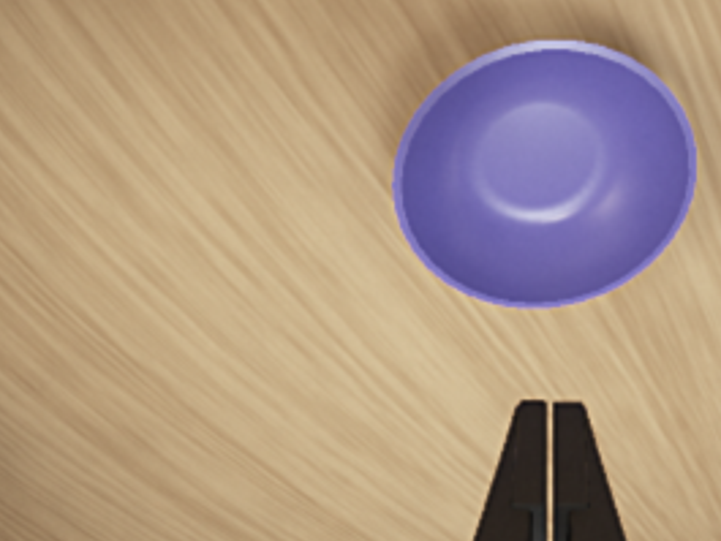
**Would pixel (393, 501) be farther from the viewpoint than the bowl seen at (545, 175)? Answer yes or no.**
yes

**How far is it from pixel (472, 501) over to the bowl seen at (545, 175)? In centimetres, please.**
22.4 centimeters

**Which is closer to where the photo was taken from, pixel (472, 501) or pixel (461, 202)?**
pixel (461, 202)

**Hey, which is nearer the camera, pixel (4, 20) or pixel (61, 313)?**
pixel (4, 20)

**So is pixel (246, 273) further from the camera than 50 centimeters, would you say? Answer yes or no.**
no

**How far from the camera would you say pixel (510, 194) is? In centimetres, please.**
24.3 centimeters

